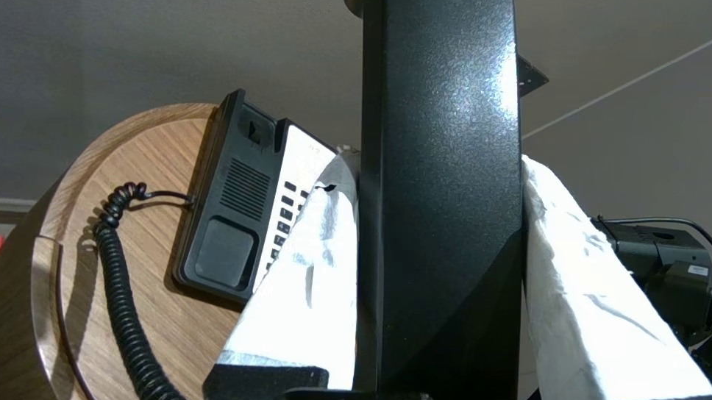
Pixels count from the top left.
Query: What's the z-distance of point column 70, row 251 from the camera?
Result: 37.9 cm
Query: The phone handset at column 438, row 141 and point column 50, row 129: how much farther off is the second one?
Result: 53.2 cm
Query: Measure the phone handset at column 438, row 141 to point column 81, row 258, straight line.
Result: 37.0 cm
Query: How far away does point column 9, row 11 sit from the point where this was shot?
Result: 45.3 cm
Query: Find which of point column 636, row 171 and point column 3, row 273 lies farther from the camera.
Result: point column 636, row 171
